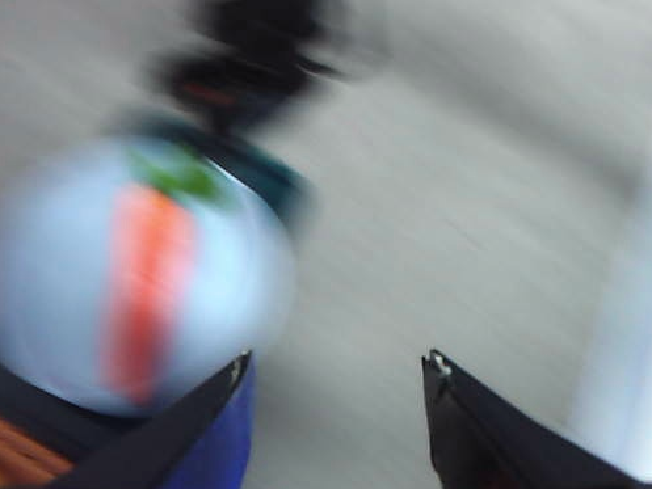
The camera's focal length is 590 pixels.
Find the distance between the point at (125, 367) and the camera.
41.4 centimetres

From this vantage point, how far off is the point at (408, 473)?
38.6 centimetres

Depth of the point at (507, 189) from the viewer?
49.7 centimetres

